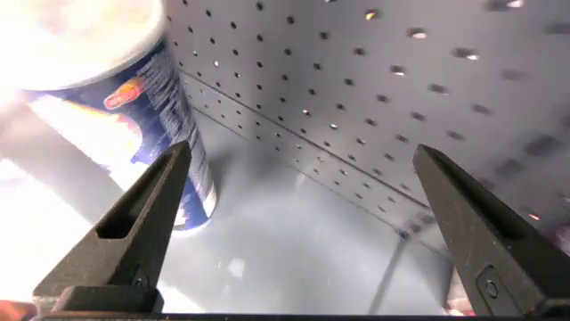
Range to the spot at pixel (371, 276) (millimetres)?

Approx. 284 millimetres

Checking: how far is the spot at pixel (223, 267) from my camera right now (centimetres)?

Approx. 27.8 centimetres

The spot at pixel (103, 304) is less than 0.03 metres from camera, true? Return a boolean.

False

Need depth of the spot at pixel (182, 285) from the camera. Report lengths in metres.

Approx. 0.267 metres

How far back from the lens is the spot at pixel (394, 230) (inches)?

Approx. 12.1 inches

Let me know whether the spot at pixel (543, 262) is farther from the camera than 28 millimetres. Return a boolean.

True

